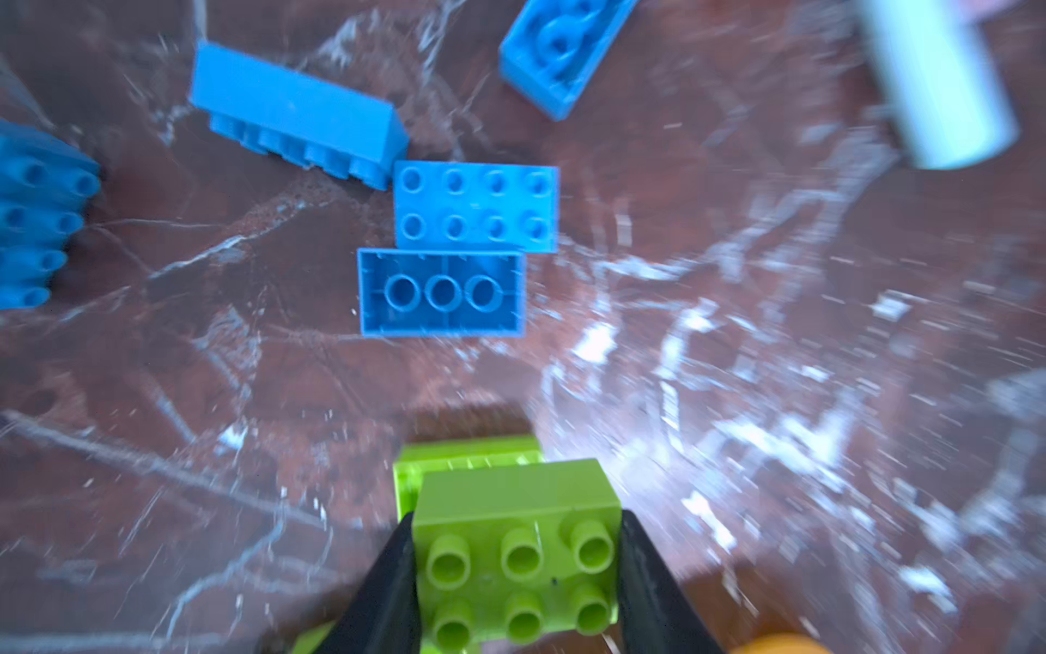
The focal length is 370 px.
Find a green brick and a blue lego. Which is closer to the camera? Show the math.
Green brick: at (517, 530), depth ≈ 7.5 cm
Blue lego: at (289, 114), depth ≈ 12.5 cm
Compare the depths: 7.5 < 12.5
Closer: green brick
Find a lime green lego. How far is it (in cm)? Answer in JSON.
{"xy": [510, 450], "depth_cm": 16.3}
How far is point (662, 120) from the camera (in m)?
0.168
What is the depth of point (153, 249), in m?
0.155
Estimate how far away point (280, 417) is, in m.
0.169
